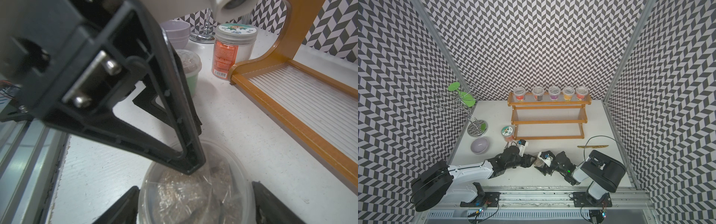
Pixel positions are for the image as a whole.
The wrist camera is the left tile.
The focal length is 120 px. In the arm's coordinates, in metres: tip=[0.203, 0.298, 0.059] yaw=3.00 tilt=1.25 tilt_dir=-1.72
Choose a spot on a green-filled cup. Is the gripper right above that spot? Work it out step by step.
Green-filled cup: pixel (190, 74)
Going straight down, the gripper lands at: (192, 188)
Gap right in the picture: about 0.003 m
Gap up in the picture: about 0.154 m
Picture right, in the arm's axes = (cos(yaw), sin(yaw)) = (cos(3.00), sin(3.00)) = (-0.990, 0.141)
Picture up, in the arm's axes = (-sin(yaw), cos(yaw)) = (-0.141, -0.990)
Move = gap right * picture right + gap up * picture up = 0.003 * (-0.990, 0.141) + 0.154 * (-0.141, -0.990) = (-0.025, -0.152) m
Target = tip + move = (0.203, 0.298) + (-0.025, -0.152) = (0.178, 0.146) m
Distance to move = sqrt((-0.025)^2 + (-0.152)^2) = 0.154 m
Lined up (within 0.02 m)? 0.154 >= 0.02, so no
